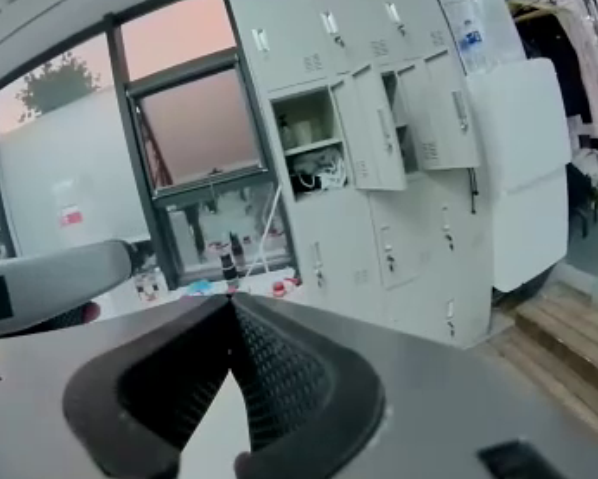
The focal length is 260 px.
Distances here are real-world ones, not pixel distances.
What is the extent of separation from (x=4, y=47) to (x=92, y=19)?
2.703 feet

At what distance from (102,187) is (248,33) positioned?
1.55 meters

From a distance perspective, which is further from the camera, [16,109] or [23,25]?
[16,109]

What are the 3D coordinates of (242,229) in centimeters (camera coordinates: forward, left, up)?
(189.1, 40.2, 6.7)

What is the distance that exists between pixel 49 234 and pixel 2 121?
4.069 ft

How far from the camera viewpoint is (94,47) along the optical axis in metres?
1.22

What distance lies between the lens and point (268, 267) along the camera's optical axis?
1852 mm

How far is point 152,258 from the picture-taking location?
175.7 cm

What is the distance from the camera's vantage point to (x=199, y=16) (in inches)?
51.64

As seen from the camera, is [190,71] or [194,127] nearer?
[190,71]

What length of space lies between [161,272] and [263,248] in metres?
0.75

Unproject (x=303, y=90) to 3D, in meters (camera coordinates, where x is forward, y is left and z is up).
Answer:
(0.901, -0.039, 0.558)

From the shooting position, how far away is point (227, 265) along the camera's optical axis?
1.64 m

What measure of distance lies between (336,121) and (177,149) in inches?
46.56

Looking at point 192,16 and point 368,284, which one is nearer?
point 368,284

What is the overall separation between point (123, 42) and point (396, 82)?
1932mm

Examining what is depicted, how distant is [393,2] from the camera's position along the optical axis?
821mm

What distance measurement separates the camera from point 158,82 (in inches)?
52.79

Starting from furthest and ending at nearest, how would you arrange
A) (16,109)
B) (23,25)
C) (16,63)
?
(16,109) → (16,63) → (23,25)

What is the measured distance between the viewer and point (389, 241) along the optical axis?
1112 mm

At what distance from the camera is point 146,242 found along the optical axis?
1.72 meters

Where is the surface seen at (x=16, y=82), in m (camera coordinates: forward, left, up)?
(1.162, 2.495, 1.259)

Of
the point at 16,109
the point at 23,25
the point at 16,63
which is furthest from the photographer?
the point at 16,109
